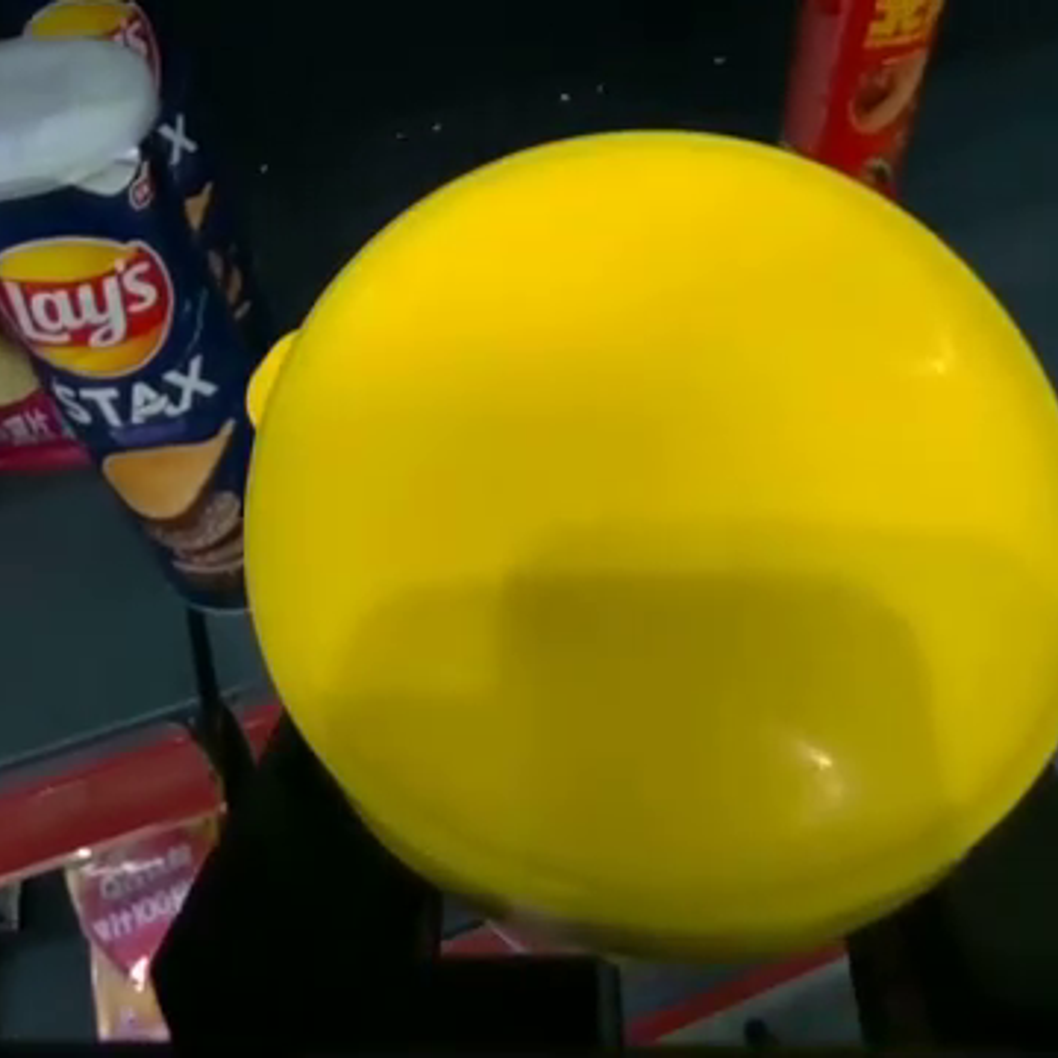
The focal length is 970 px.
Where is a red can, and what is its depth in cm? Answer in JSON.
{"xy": [865, 98], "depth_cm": 46.0}
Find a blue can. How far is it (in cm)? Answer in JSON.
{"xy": [16, 136], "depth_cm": 23.8}
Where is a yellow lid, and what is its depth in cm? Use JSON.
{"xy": [671, 509], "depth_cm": 6.4}
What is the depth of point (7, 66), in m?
0.257
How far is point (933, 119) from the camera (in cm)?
59.1
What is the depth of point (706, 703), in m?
0.060
